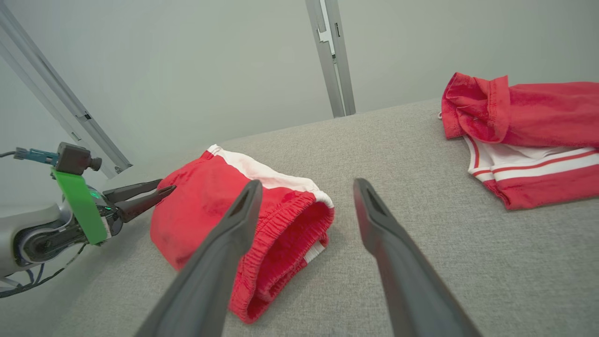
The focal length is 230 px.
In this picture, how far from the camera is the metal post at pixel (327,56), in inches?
25.6 in.

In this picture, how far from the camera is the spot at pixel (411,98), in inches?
26.5 in.

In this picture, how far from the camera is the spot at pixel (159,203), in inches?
12.6 in.

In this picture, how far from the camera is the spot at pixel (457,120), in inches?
10.9 in.

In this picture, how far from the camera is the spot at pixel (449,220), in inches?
8.0 in.

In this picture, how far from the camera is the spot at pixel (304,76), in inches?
27.2 in.

